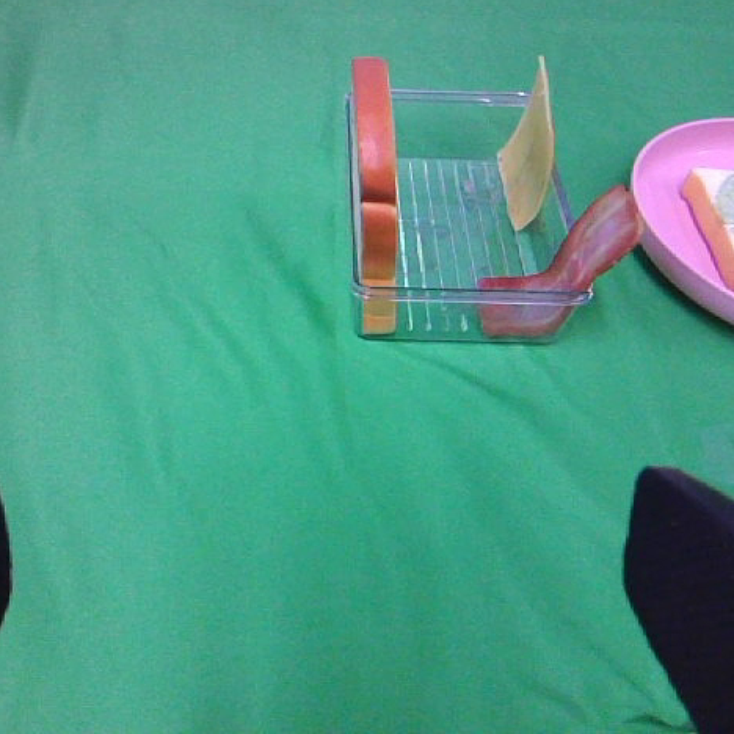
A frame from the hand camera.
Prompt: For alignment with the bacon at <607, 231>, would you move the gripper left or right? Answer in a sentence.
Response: To reach the bacon at <607, 231>, the hand has to go right.

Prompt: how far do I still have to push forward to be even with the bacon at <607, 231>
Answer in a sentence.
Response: The forward offset of the bacon at <607, 231> from the gripper's fingertips along the gripper's pointing direction is 30.3 centimetres.

